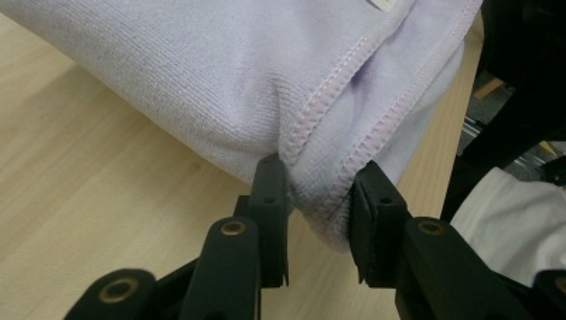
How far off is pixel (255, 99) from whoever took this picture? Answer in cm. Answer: ~10.7 cm
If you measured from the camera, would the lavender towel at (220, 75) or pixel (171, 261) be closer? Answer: The lavender towel at (220, 75)
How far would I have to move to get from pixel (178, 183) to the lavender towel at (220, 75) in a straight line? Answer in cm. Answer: ~8.5 cm
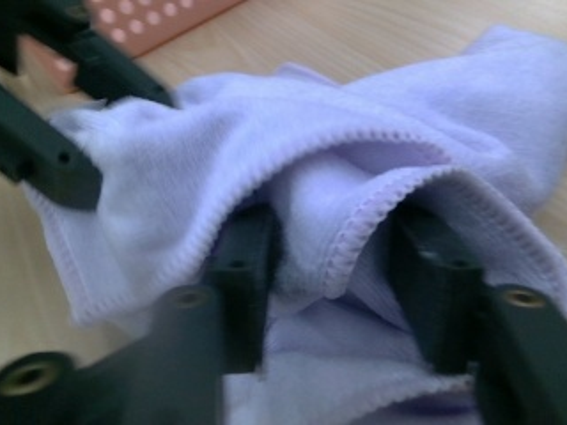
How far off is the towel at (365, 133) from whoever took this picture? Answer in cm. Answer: ~8.6 cm
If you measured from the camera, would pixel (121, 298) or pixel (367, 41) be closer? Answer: Pixel (121, 298)
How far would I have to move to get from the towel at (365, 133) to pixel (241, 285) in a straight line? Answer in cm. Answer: ~4.3 cm
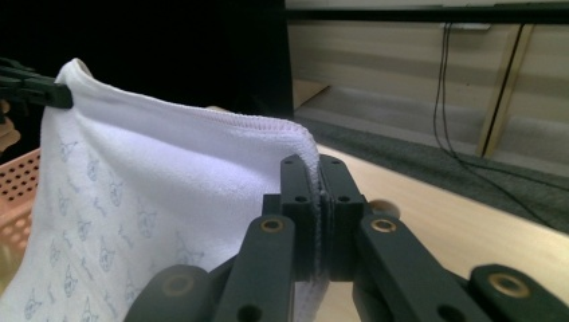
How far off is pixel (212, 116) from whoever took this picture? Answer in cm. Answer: ~16.3 cm
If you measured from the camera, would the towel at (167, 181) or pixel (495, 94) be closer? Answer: The towel at (167, 181)
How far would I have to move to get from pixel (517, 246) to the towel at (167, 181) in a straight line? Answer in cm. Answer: ~37.0 cm
